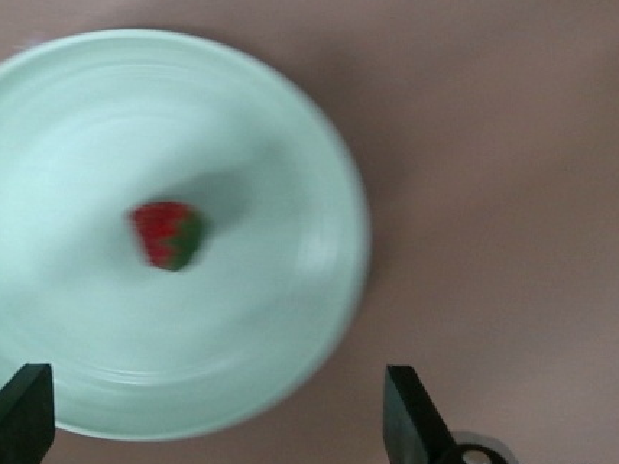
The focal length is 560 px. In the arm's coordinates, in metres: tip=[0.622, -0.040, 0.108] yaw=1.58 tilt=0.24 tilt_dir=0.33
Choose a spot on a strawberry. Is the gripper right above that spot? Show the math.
Strawberry: at (169, 227)
Going straight down, the gripper lands at: (215, 225)
Offset right in the picture: about -0.020 m
Offset up in the picture: about 0.008 m
Picture right, in the arm's axes = (cos(yaw), sin(yaw)) = (cos(1.58), sin(1.58)) = (-0.009, 1.000)
Picture up, in the arm's axes = (-sin(yaw), cos(yaw)) = (-1.000, -0.009)
Move = offset right * picture right + offset up * picture up = -0.020 * (-0.009, 1.000) + 0.008 * (-1.000, -0.009) = (-0.008, -0.020) m
Goal = tip + move = (0.622, -0.040) + (-0.008, -0.020) = (0.614, -0.060) m
Distance to move = sqrt((-0.008)^2 + (-0.020)^2) = 0.022 m
Lined up (within 0.02 m)? 0.022 >= 0.02, so no
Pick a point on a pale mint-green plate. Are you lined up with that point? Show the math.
Pale mint-green plate: at (93, 126)
Going straight down, the gripper lands at: (215, 225)
Offset right in the picture: about -0.052 m
Offset up in the picture: about 0.050 m
Picture right, in the arm's axes = (cos(yaw), sin(yaw)) = (cos(1.58), sin(1.58)) = (-0.009, 1.000)
Picture up, in the arm's axes = (-sin(yaw), cos(yaw)) = (-1.000, -0.009)
Move = offset right * picture right + offset up * picture up = -0.052 * (-0.009, 1.000) + 0.050 * (-1.000, -0.009) = (-0.050, -0.052) m
Goal = tip + move = (0.622, -0.040) + (-0.050, -0.052) = (0.572, -0.092) m
Distance to move = sqrt((-0.050)^2 + (-0.052)^2) = 0.072 m
Lined up (within 0.02 m)? 0.072 >= 0.02, so no
